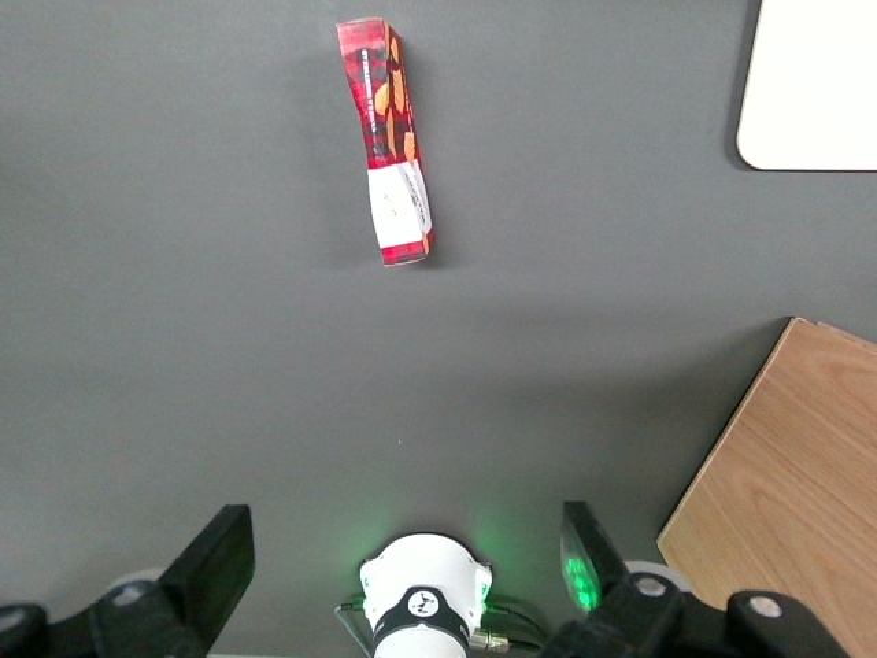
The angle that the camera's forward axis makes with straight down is 20°.
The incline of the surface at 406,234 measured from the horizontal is 9°.
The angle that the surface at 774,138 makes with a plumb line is 88°.
